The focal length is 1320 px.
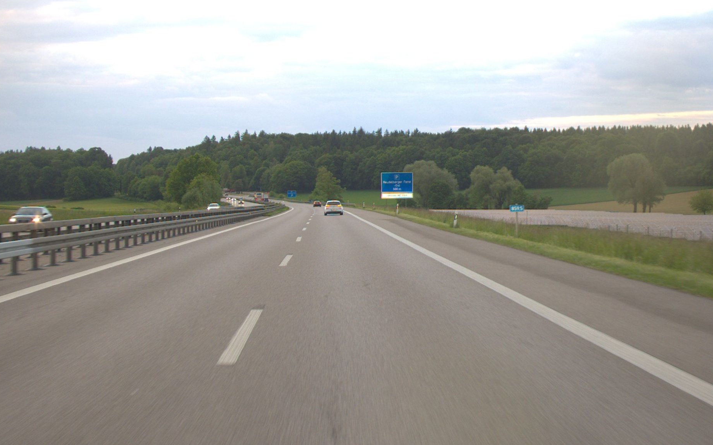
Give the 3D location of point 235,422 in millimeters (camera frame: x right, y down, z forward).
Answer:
(-848, 1396, 9301)

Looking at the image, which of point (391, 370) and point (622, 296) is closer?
point (391, 370)

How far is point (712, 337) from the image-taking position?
15194mm

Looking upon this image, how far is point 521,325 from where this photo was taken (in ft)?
54.4

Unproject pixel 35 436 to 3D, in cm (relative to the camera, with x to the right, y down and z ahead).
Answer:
(-211, 140, 870)

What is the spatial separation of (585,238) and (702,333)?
2629 centimetres

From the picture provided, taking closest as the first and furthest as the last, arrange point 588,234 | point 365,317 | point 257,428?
point 257,428
point 365,317
point 588,234

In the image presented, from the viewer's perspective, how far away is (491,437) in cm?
877

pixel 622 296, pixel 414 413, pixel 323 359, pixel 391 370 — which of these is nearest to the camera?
pixel 414 413

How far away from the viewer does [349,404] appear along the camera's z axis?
10.2m

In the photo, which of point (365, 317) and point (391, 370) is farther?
point (365, 317)

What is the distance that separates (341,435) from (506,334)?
681 centimetres

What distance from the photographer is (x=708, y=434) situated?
885cm

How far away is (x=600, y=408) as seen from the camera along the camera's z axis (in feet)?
33.2

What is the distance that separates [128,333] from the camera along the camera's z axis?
15516 mm

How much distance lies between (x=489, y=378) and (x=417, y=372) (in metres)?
0.79

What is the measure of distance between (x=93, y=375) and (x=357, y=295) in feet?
32.9

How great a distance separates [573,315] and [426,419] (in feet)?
29.4

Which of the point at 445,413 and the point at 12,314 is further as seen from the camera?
the point at 12,314

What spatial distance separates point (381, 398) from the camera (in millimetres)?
10454

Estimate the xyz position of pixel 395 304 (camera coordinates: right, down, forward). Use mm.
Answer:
(569, 1205, 19587)

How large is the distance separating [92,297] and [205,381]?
10.0 m

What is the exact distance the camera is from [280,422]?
9370 millimetres
